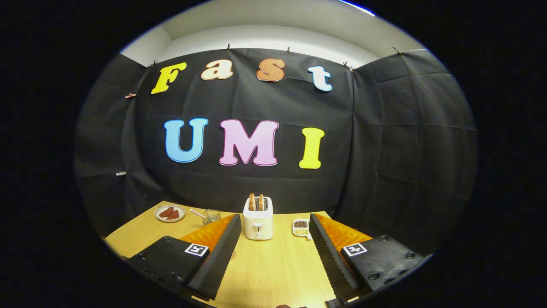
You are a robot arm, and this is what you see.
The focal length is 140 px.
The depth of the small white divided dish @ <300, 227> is 60 cm.
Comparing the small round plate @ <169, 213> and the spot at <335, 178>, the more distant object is the spot at <335, 178>.
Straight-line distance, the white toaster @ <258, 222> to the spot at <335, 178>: 66 cm.
